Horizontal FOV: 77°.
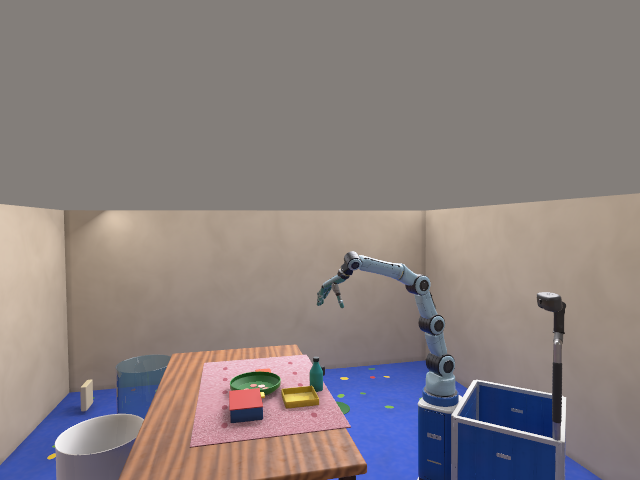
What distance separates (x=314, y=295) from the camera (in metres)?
4.503

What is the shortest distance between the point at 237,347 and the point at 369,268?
9.010 feet

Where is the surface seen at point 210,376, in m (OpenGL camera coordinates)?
(-0.618, -0.770, -2.267)

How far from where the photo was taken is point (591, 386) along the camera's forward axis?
8.604 feet

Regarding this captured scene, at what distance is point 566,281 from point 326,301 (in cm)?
242.5

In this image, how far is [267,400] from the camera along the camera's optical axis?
6.394 ft

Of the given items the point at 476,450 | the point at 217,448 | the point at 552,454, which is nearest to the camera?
the point at 217,448

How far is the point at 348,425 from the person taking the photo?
169.9 centimetres

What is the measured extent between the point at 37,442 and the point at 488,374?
3.748 metres

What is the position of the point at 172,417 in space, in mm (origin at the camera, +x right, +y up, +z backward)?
(-658, -791, -1791)

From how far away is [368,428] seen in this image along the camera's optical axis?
3.225m

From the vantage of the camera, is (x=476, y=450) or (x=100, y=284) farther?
(x=100, y=284)

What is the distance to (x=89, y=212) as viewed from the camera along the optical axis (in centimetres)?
396.4

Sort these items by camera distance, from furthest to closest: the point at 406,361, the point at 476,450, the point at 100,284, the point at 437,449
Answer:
the point at 406,361 > the point at 100,284 > the point at 437,449 > the point at 476,450

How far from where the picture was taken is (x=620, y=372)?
2426mm

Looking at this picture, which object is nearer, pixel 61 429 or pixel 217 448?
pixel 217 448

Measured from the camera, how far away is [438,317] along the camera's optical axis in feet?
7.246

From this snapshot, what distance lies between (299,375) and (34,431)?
2.492 metres

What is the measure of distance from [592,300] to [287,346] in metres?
2.041

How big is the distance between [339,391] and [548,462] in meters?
2.379

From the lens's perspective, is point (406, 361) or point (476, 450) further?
point (406, 361)

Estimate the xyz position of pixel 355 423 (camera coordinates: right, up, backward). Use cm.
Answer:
(29.2, -151.1, -330.8)

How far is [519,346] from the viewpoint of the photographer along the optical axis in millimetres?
3267
